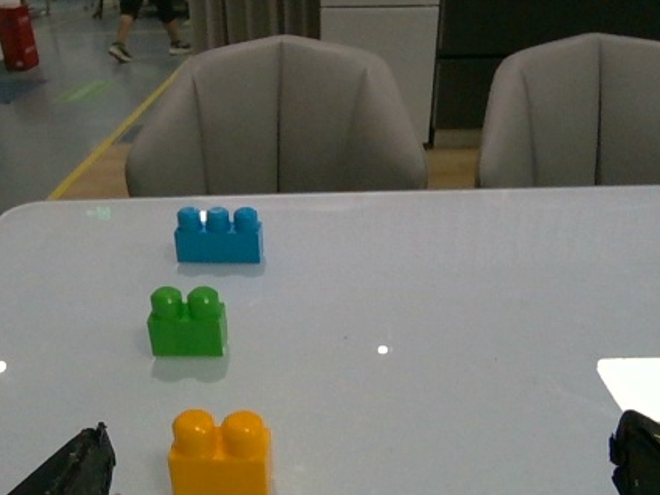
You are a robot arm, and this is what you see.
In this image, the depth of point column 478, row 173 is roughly 100.4 centimeters.
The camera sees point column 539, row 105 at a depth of 103.5 centimeters.
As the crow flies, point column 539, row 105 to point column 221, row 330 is 72.4 centimeters.
